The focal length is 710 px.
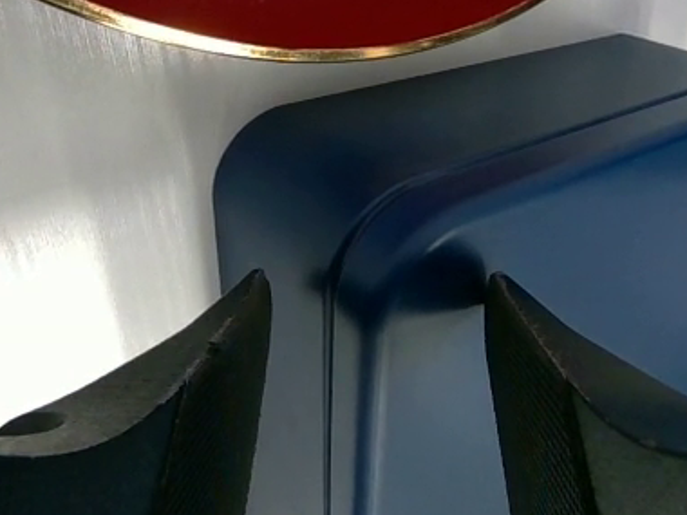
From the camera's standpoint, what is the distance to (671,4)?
0.256 meters

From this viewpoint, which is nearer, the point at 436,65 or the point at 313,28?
the point at 313,28

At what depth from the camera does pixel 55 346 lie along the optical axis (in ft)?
0.569

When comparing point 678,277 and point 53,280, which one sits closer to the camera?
point 53,280

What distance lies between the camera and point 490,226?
14.4 cm

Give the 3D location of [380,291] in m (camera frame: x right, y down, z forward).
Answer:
(0.007, 0.006, 0.134)

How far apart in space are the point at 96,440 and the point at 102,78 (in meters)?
0.103

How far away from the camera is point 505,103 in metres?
0.181

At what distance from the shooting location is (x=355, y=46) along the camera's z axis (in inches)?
6.05

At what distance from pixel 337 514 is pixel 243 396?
70mm

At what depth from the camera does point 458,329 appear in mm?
152

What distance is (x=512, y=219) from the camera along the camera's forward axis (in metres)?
0.147

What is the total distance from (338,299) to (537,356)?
52 millimetres

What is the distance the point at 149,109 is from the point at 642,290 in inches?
5.53

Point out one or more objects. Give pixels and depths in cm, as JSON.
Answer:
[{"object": "white table", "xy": [9, 196], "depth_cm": 15.1}, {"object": "navy lid", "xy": [606, 232], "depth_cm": 17.2}]

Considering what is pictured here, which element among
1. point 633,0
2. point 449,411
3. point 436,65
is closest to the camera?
point 449,411

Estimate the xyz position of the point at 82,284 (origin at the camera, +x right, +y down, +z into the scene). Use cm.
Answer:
(-6.1, 0.6, 17.0)

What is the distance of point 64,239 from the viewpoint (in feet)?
0.532
